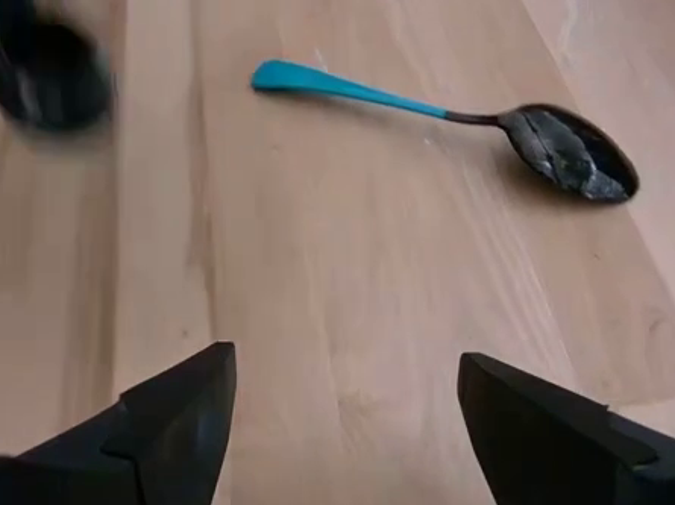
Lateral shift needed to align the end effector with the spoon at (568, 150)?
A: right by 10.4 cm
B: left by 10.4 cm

A: right by 10.4 cm

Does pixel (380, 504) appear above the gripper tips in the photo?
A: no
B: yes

A: no

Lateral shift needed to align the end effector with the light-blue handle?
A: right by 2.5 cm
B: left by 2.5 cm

B: left by 2.5 cm

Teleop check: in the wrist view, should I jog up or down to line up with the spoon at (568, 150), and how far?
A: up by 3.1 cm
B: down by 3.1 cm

A: up by 3.1 cm

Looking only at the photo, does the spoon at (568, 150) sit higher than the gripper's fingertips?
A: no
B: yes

B: yes

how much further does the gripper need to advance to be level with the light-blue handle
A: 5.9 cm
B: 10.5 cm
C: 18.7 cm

C: 18.7 cm

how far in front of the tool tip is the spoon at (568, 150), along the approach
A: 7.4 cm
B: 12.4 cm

B: 12.4 cm

